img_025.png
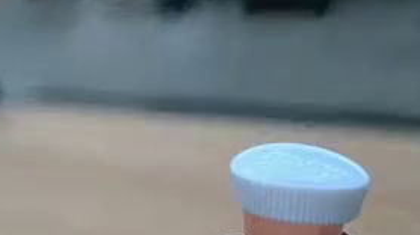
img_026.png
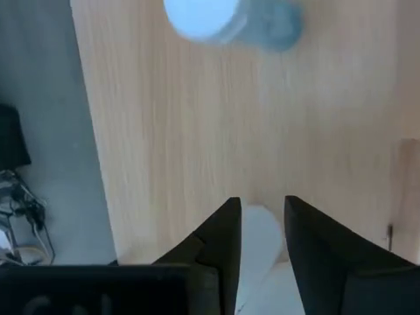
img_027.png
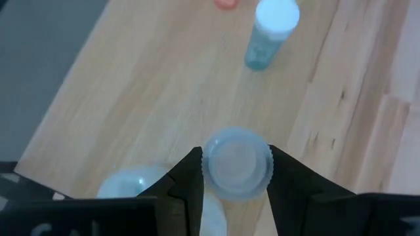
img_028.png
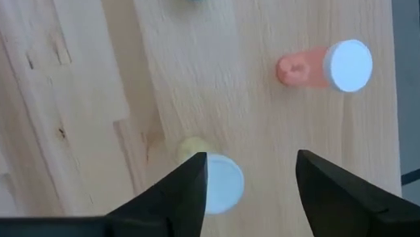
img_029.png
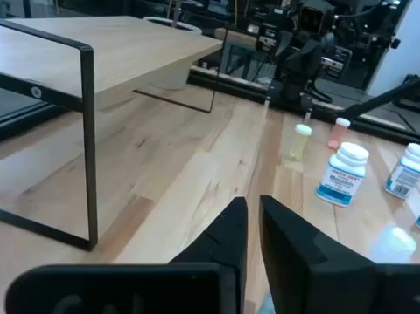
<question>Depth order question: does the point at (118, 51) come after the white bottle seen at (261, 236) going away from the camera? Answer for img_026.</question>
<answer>Yep</answer>
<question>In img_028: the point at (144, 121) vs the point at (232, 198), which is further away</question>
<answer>Farther: the point at (144, 121)</answer>
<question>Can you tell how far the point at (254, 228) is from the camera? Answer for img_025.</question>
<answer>Around 9cm.</answer>
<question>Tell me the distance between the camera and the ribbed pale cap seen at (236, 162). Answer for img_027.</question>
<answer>Depth: 9cm.</answer>
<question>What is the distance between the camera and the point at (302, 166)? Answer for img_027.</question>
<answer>Estimated at 8cm.</answer>
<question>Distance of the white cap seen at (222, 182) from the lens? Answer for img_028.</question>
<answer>I'd say 12cm.</answer>
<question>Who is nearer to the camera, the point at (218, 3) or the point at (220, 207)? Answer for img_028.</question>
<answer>The point at (220, 207) sits closer.</answer>
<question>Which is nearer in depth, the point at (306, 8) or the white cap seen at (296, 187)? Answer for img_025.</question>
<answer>Should be the white cap seen at (296, 187).</answer>
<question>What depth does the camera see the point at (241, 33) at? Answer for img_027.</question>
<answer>The depth is 19cm.</answer>
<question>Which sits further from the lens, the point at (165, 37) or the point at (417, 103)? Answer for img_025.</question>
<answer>I think the point at (165, 37).</answer>
